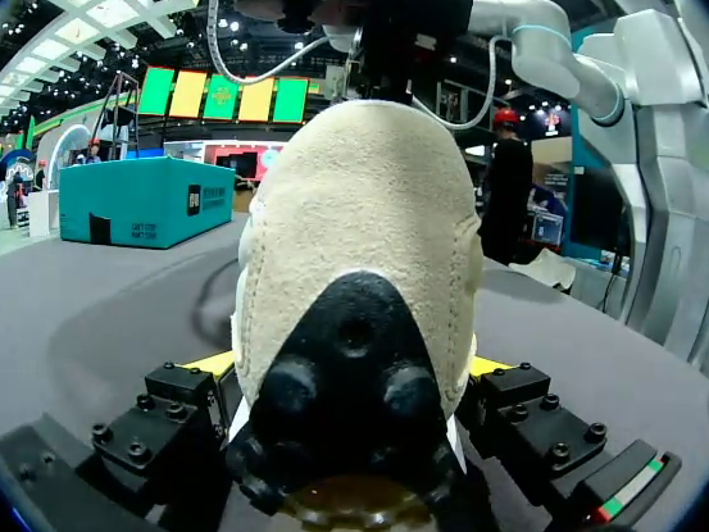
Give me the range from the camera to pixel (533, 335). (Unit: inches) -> 7.9 inches
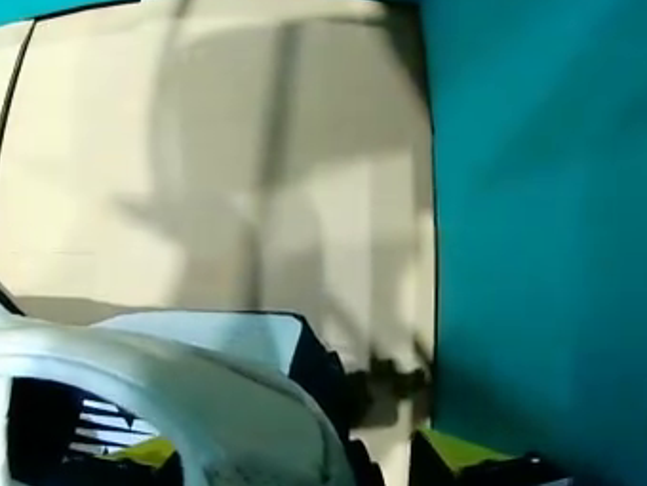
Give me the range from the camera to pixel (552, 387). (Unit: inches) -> 3.3 inches
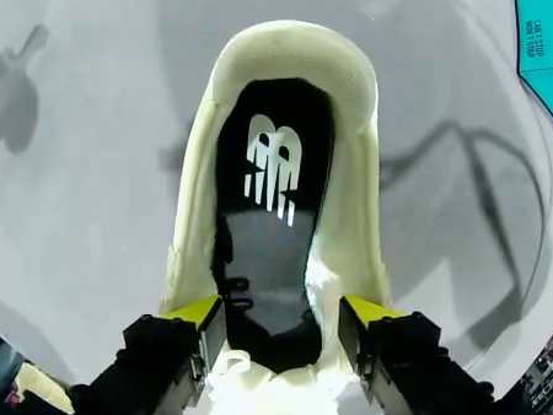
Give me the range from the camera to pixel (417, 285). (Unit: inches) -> 8.3 inches
